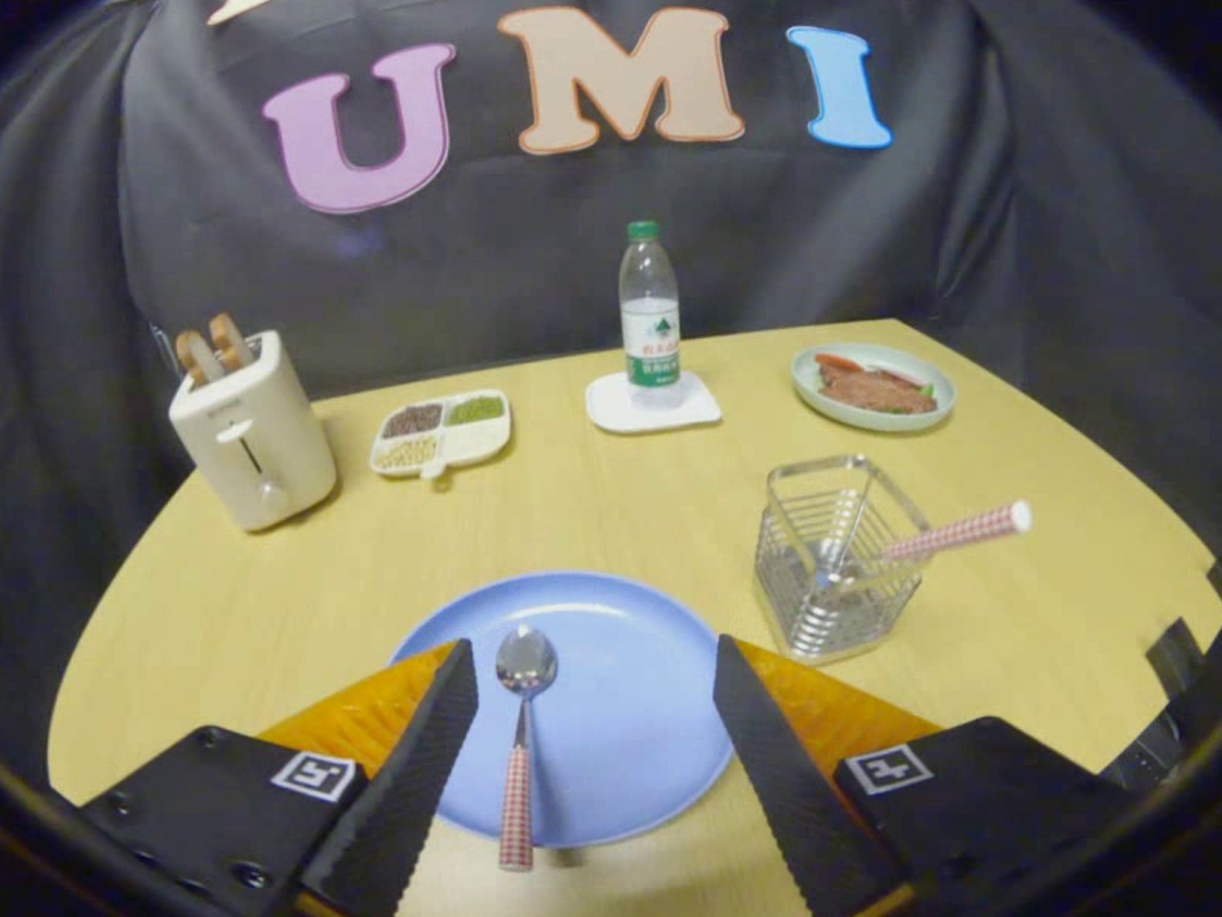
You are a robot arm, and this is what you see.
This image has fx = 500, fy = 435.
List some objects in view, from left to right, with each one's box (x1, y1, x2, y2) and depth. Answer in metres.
- white toaster: [169, 331, 337, 531]; 0.386 m
- purple letter: [263, 43, 456, 214]; 0.531 m
- white divided dish: [369, 389, 511, 479]; 0.505 m
- blue plate: [394, 572, 731, 848]; 0.241 m
- metal spoon: [496, 623, 557, 871]; 0.286 m
- white divided dish: [585, 371, 722, 434]; 0.577 m
- plastic bottle: [619, 220, 680, 406]; 0.485 m
- plate of food: [791, 343, 956, 432]; 0.502 m

